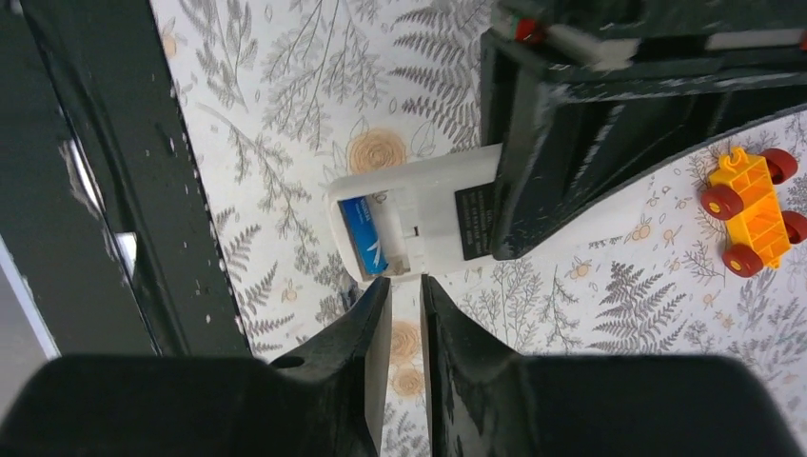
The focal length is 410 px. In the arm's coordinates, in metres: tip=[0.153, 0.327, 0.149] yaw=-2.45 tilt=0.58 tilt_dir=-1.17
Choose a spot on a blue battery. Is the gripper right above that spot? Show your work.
Blue battery: pixel (354, 207)
Spot straight below the gripper: (394, 256)
Offset right in the picture ≈ -0.016 m
Offset up in the picture ≈ 0.023 m
Picture right, in the arm's axes = (cos(yaw), sin(yaw)) = (cos(-2.45), sin(-2.45)) = (-0.770, -0.638)
Picture up, in the arm's axes = (-sin(yaw), cos(yaw)) = (0.638, -0.770)
Move = offset right × picture right + offset up × picture up = -0.016 × (-0.770, -0.638) + 0.023 × (0.638, -0.770) = (0.027, -0.008) m
Target = tip + move = (0.153, 0.327) + (0.027, -0.008) = (0.180, 0.319) m
Distance to move = √(0.027² + (-0.008)²) = 0.028 m
Lined up (within 0.02 m)? 0.028 ≥ 0.02, so no
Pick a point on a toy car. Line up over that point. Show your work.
Toy car: pixel (766, 228)
Spot straight below the gripper: (394, 256)
Offset right in the picture ≈ 0.318 m
Offset up in the picture ≈ -0.039 m (measured in the arm's xy plane; from this camera angle, the point appears above the landing spot)
Picture right, in the arm's axes = (cos(yaw), sin(yaw)) = (cos(-2.45), sin(-2.45)) = (-0.770, -0.638)
Picture up, in the arm's axes = (-sin(yaw), cos(yaw)) = (0.638, -0.770)
Move = offset right × picture right + offset up × picture up = 0.318 × (-0.770, -0.638) + (-0.039) × (0.638, -0.770) = (-0.270, -0.173) m
Target = tip + move = (0.153, 0.327) + (-0.270, -0.173) = (-0.117, 0.154) m
Distance to move = √((-0.270)² + (-0.173)²) = 0.321 m
Already lined up (within 0.02 m)? 0.321 ≥ 0.02, so no
